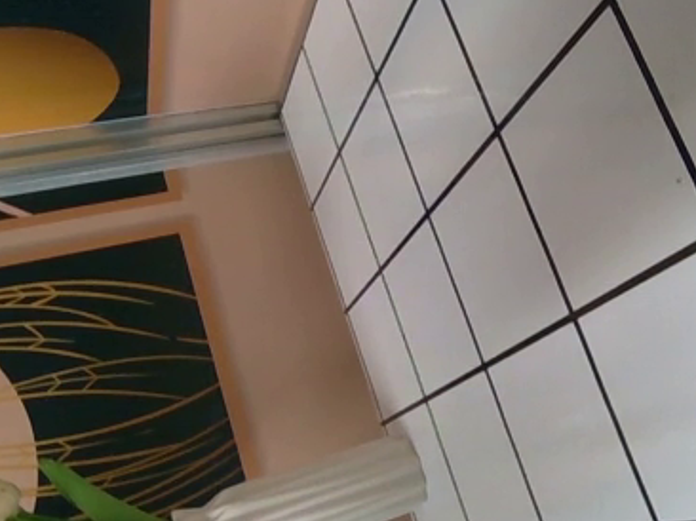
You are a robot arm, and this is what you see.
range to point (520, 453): 421 mm.
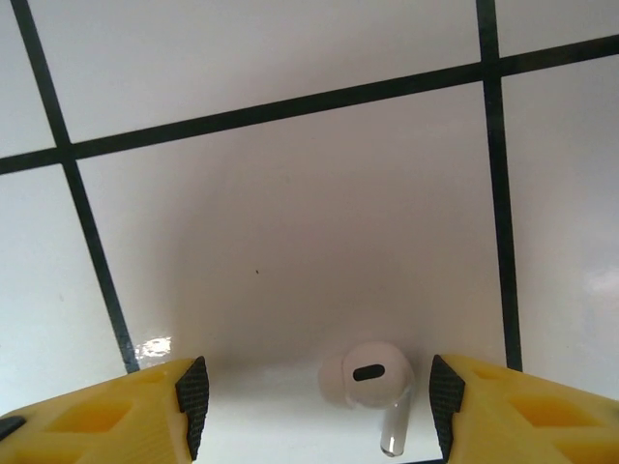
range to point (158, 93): 87 mm.
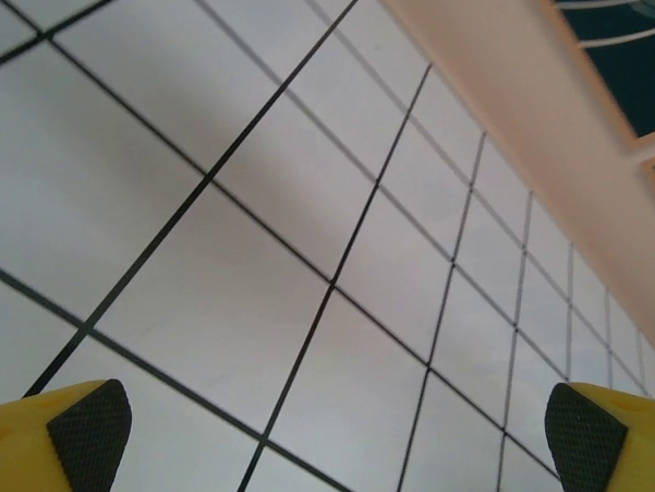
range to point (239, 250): 240 mm.
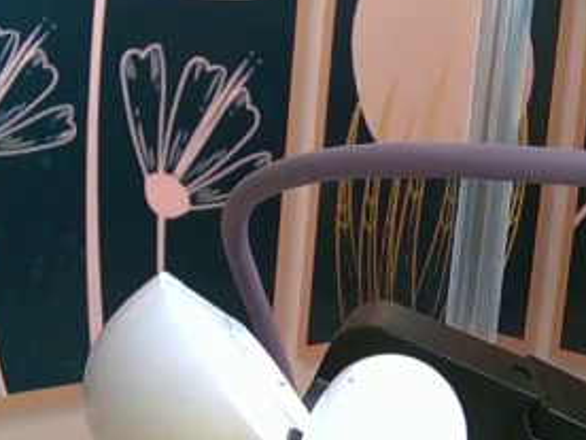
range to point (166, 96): 630 mm.
